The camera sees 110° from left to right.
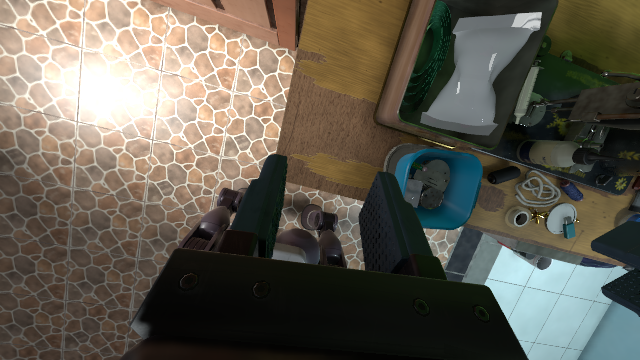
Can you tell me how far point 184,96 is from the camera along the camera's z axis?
1.01 metres

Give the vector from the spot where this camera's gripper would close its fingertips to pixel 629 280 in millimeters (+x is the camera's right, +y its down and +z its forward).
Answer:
(262, 81, 63)

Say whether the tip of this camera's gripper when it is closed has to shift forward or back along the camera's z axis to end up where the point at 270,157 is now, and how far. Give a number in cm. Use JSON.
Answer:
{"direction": "back", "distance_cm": 1.9}

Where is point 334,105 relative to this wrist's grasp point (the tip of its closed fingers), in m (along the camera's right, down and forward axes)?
(0.019, -0.123, 0.227)

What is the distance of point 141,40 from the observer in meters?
0.95

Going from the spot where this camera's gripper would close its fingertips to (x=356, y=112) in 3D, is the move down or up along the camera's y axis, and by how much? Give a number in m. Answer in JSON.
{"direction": "up", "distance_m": 0.114}

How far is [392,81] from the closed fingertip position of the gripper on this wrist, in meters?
0.27

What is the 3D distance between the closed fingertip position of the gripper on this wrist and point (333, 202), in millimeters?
1077

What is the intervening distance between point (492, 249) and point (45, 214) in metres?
2.37

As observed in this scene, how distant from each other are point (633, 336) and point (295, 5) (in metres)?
2.71

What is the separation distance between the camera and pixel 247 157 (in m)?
1.10

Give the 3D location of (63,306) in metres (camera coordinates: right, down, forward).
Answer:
(-1.315, 0.648, 1.160)

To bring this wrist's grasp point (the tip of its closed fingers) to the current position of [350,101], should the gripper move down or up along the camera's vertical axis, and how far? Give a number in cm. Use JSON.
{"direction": "up", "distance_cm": 13.0}

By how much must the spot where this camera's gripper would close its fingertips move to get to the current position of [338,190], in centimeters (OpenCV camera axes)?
(2.8, 1.3, 25.8)

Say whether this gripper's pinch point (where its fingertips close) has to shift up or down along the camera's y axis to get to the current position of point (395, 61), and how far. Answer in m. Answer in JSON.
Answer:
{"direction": "up", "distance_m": 0.183}

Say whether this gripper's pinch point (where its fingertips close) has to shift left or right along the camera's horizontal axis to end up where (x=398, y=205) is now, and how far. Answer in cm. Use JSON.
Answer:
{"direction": "right", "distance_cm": 3.1}

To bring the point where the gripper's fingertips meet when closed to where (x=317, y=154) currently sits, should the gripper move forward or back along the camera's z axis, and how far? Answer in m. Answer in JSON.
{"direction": "forward", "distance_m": 0.241}

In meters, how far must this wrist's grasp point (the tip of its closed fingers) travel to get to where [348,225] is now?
1.14

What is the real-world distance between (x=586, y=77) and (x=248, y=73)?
3.444ft

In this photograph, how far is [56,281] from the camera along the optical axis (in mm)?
1128
